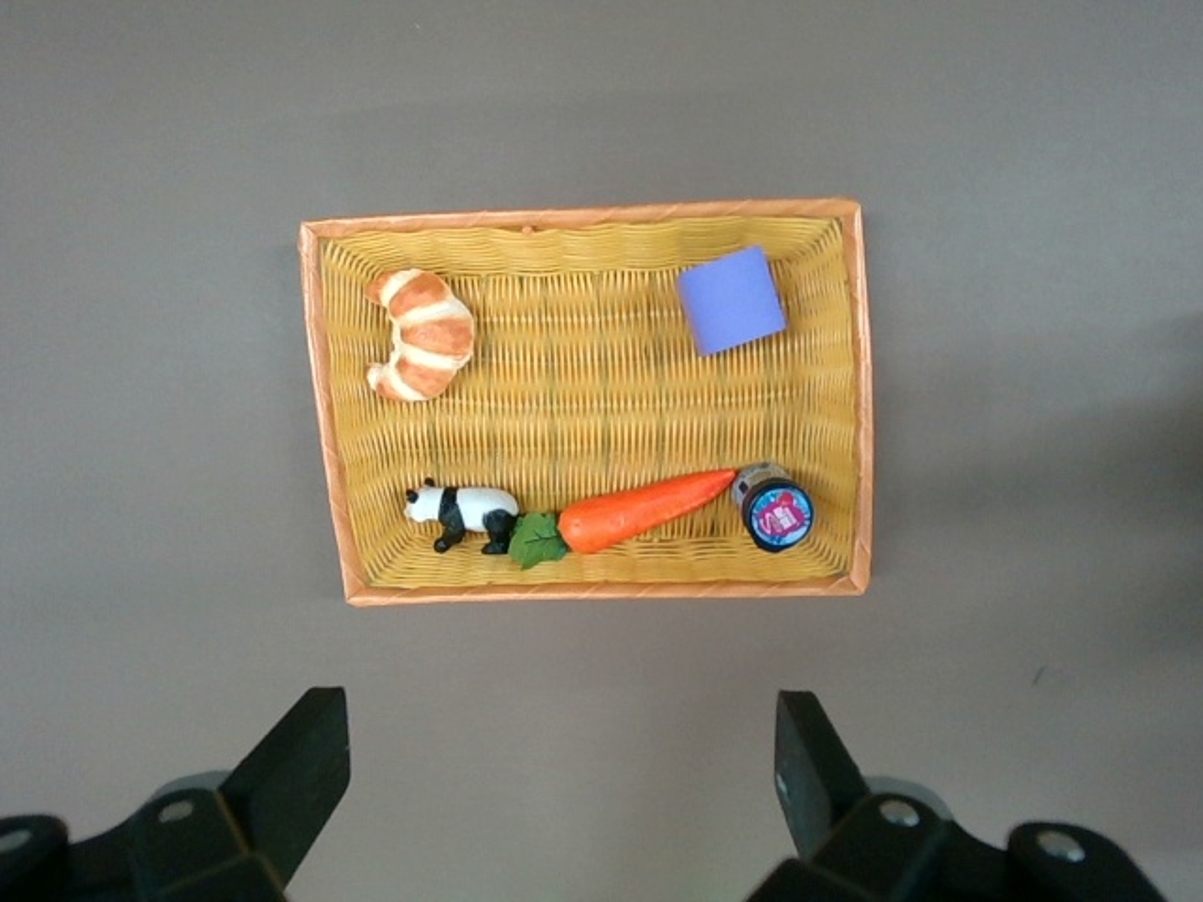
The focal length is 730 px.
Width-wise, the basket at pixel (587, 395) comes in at 0.278 metres.
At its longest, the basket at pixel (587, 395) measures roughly 0.397 metres.
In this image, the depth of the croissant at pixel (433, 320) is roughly 0.529 metres.
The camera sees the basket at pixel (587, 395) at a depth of 0.581 metres.
